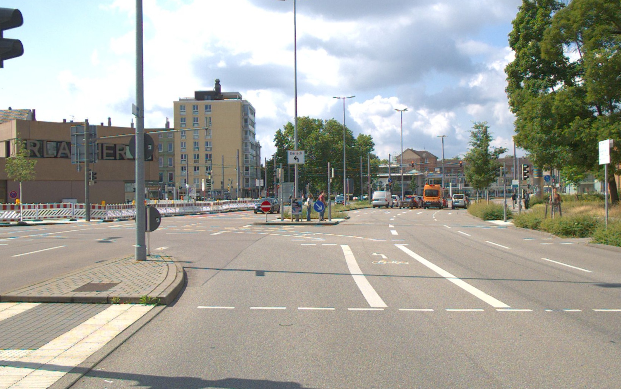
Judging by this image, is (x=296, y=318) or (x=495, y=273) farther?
(x=495, y=273)

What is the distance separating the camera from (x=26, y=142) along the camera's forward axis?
4995cm

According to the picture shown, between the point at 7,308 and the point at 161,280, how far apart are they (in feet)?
8.65

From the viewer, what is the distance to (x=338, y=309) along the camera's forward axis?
27.8 feet

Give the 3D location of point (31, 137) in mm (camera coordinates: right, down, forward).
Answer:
(-22961, -4430, 50134)

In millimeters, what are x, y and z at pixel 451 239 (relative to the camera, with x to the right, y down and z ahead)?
(5221, 1591, 22564)

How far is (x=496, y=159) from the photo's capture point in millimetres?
45659

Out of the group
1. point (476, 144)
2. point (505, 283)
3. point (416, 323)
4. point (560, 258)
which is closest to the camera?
point (416, 323)

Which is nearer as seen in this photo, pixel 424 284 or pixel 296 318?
pixel 296 318

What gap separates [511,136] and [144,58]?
1361 inches

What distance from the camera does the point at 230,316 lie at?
7.97 metres

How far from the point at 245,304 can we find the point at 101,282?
2793mm

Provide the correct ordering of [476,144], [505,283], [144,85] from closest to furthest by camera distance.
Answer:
[505,283]
[144,85]
[476,144]

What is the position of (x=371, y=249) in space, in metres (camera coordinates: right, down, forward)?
(1.84, 1.58, 18.26)

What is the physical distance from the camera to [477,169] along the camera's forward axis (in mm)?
45551

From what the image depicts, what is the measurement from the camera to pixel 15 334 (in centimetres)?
672

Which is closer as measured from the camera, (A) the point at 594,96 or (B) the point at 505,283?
(B) the point at 505,283

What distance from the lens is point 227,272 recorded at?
1272 cm

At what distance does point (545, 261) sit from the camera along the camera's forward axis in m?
15.1

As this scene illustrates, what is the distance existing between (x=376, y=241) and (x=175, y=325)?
564 inches

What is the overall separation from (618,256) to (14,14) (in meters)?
16.0

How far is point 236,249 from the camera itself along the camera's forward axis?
58.1 feet

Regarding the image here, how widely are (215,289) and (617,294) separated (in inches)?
263
